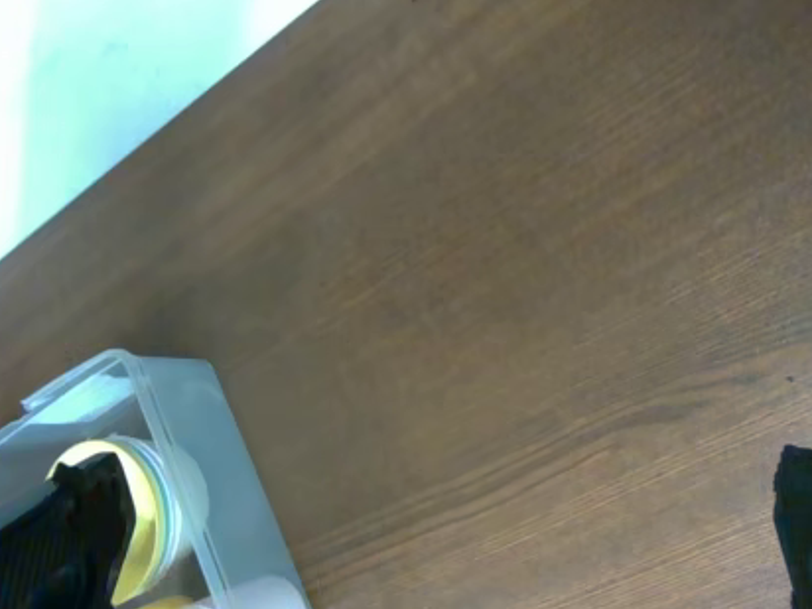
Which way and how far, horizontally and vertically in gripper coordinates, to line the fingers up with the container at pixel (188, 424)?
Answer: 0.185 m left, 0.237 m down
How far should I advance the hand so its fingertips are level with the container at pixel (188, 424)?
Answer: 0.301 m
